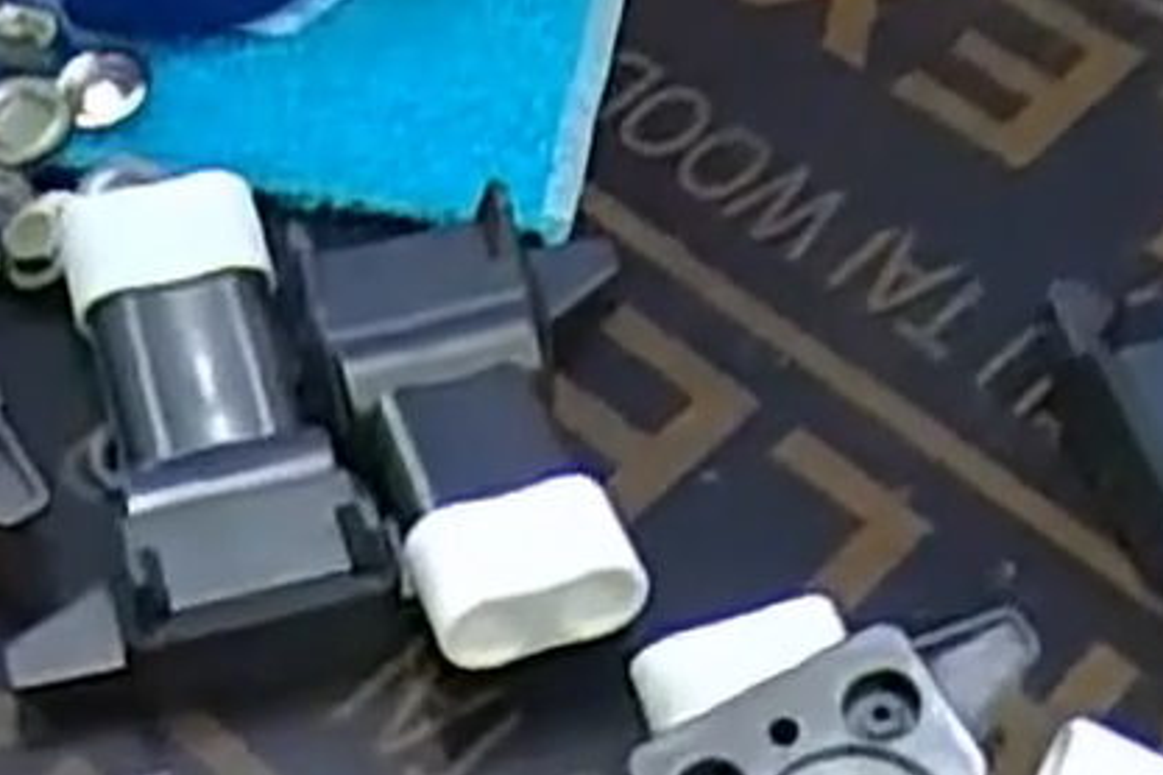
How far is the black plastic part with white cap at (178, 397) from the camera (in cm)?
26.8
